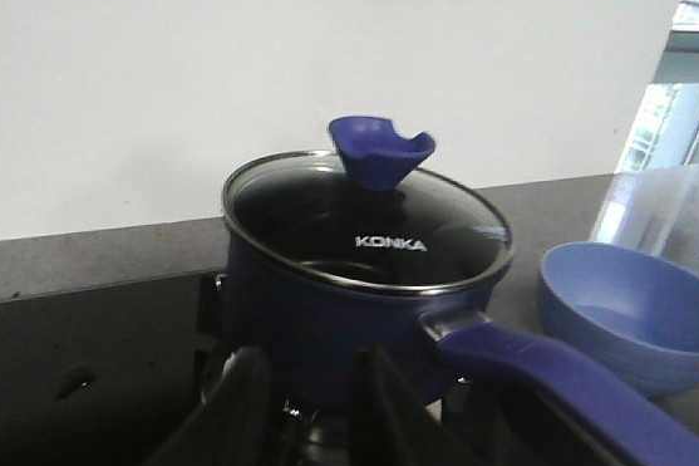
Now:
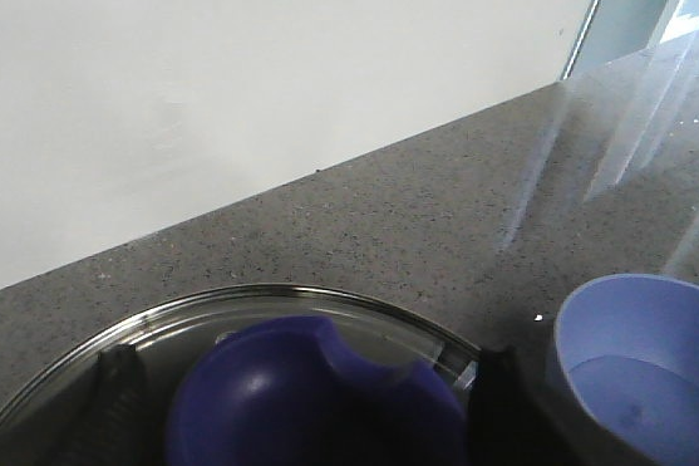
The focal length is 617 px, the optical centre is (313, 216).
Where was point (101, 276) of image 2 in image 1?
hidden
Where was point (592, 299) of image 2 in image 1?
[579, 257]
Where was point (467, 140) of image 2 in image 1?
[528, 194]
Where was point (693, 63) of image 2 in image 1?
out of view
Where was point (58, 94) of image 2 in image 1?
[260, 100]
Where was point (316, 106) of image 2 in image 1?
hidden
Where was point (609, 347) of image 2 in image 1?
[594, 299]
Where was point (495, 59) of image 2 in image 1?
[554, 140]
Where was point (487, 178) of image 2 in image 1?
[537, 217]
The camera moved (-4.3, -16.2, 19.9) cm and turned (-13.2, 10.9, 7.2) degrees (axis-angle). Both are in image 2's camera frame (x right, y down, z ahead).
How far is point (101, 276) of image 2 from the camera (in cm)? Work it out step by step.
In image 1: hidden, so can't triangulate
Depth ≈ 40.4 cm
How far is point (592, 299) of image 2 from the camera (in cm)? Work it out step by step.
In image 1: (579, 257)
Lens distortion: small
Without the rotation = (579, 257) rotated by (13.2, -10.9, -7.2) degrees = (446, 90)
Disparity in y = 90 − 299 = -209 px
Pixels from centre = 90 − 216 = -126 px
Depth = (focal length × move down − pixels from centre × move ahead) / disparity = (617 × (-16.2) − (-126) × 19.9) / (-209) = (-9995.4 − (-2507.4)) / (-209) = -7488 / (-209) = 35.8 cm
